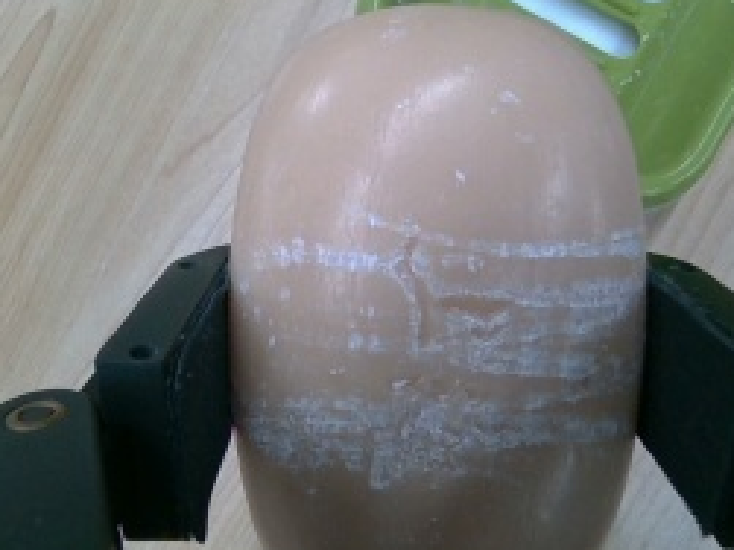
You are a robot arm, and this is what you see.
In this photo, of the slotted dish seen at <679, 33> and pixel <144, 413>, the more distant one is the slotted dish seen at <679, 33>.
The slotted dish seen at <679, 33> and pixel <656, 24> sit about 0.7cm from each other.
With pixel <615, 317> set to zero depth, pixel <656, 24> sits at 9.6cm.
The distance from the camera to pixel <560, 16> is 17.8cm.
